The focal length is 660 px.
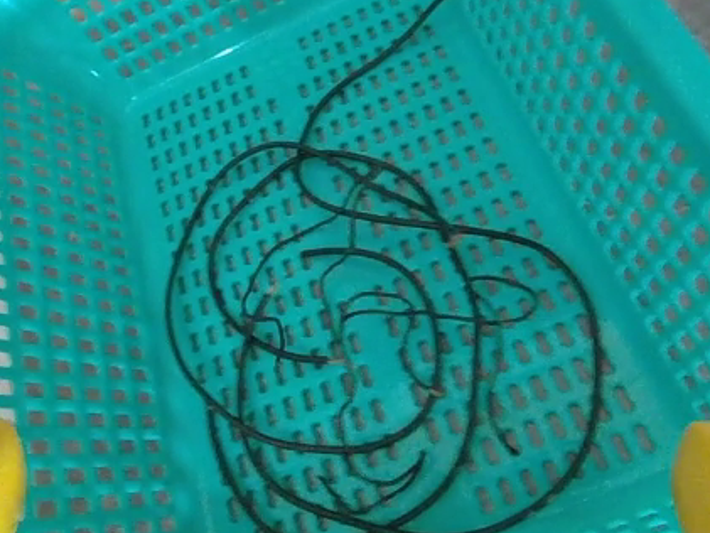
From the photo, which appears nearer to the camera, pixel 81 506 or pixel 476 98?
pixel 81 506

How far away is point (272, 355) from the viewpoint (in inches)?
11.70

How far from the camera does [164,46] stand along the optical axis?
1.153 feet

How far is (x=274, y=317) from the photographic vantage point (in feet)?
0.980

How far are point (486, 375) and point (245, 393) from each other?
0.343 feet

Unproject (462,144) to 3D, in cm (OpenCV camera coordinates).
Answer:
(5.0, -5.7, 30.3)

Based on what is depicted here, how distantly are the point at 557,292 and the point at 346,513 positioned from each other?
12.0cm

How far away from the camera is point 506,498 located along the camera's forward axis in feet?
0.829

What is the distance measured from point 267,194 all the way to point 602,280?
16.2cm

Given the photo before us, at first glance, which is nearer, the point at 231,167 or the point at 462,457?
the point at 462,457

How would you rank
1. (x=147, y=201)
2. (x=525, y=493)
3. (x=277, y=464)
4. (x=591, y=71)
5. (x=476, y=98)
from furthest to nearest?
(x=147, y=201) > (x=476, y=98) > (x=277, y=464) > (x=525, y=493) > (x=591, y=71)

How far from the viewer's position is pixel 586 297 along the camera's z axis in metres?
0.262

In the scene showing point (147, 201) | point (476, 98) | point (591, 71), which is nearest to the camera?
point (591, 71)

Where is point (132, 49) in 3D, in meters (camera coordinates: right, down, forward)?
(-0.121, -0.118, 0.348)

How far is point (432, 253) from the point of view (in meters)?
0.291

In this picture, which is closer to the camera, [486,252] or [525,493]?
[525,493]

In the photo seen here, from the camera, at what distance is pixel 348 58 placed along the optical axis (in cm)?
33.8

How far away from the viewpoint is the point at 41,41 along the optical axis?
0.324 meters

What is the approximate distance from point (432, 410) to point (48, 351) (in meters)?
0.152

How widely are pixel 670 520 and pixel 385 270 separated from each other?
0.460ft

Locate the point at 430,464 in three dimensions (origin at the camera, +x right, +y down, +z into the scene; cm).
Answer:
(2.9, 7.6, 26.4)

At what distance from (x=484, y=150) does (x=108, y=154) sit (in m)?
0.197

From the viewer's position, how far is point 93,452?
25.4 cm
